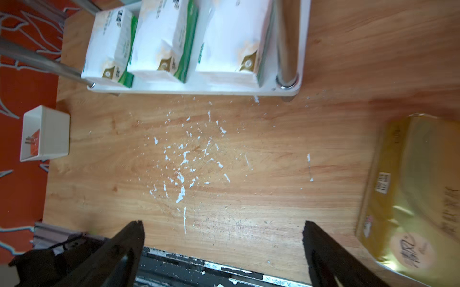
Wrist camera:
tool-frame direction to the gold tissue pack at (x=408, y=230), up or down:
Down.
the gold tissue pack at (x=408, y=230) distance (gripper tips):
7.8 in.
